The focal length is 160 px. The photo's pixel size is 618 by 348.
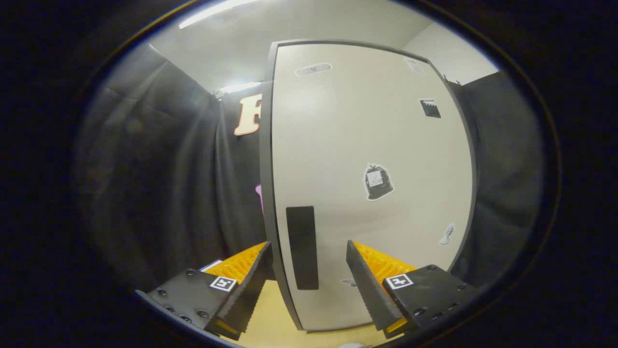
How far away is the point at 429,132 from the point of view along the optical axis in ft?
0.603

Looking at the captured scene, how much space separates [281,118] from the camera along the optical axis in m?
0.204

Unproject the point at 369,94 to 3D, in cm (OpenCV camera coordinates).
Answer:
(8.3, -14.6, 19.2)

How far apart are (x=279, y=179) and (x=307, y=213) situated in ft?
0.208

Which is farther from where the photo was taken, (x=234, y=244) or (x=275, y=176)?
(x=234, y=244)

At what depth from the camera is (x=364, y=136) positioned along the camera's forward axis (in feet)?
0.635

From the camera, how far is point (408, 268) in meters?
0.078

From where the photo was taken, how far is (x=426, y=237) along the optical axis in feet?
0.612

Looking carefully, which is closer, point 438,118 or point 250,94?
point 438,118

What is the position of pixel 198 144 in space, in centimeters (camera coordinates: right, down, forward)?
(-60.8, -21.7, 66.2)

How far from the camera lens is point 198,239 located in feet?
1.884

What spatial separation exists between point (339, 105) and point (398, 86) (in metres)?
0.120

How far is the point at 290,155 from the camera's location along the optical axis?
0.666 ft

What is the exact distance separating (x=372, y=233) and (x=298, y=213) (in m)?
0.105

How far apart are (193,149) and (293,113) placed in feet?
2.389

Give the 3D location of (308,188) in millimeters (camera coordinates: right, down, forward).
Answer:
(-5, 12, 201)

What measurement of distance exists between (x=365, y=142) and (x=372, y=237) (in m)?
0.147

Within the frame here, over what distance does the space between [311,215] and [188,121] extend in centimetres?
84.3

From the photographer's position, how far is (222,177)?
2.507 ft

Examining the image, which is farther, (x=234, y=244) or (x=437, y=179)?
(x=234, y=244)

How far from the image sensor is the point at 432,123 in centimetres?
18.3
